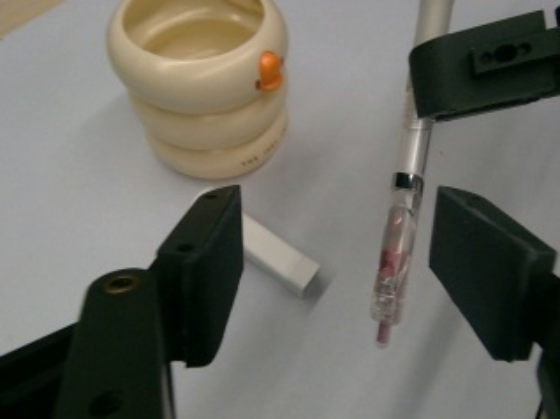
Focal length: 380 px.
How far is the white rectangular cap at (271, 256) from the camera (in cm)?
23.0
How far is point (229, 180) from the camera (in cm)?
27.5
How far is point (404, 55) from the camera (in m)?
0.357
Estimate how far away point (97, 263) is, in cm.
23.9
